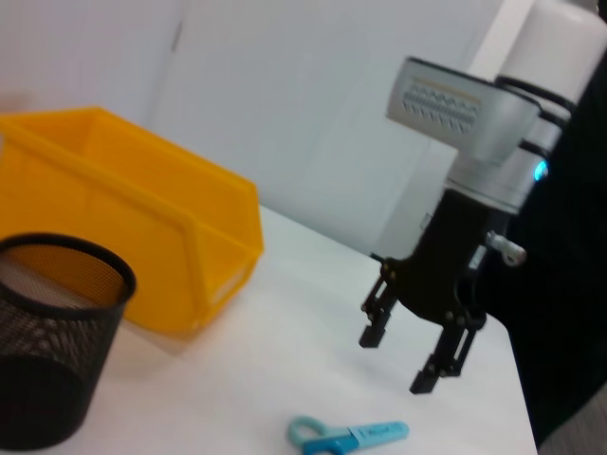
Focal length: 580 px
Question: How far from the camera would you say the spot at (119, 282) is?
Answer: That's 36.5 centimeters.

Question: Can you tell how far the spot at (294, 386) is from the camera?
Answer: The camera is 49.9 centimeters from the spot at (294, 386).

Question: Please determine how far apart the spot at (460, 318) and the spot at (294, 386) are.
Answer: Around 15.7 centimeters, point to point.

